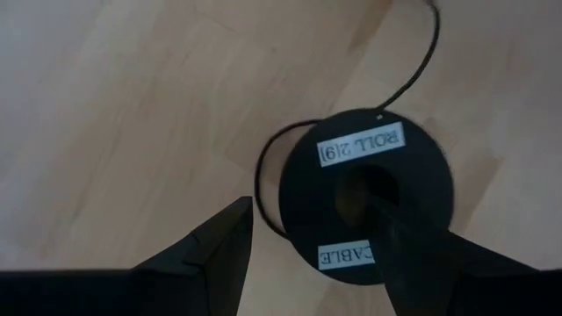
The distance from the fingertips to the black labelled spool at pixel (309, 197) is 0.006 meters.
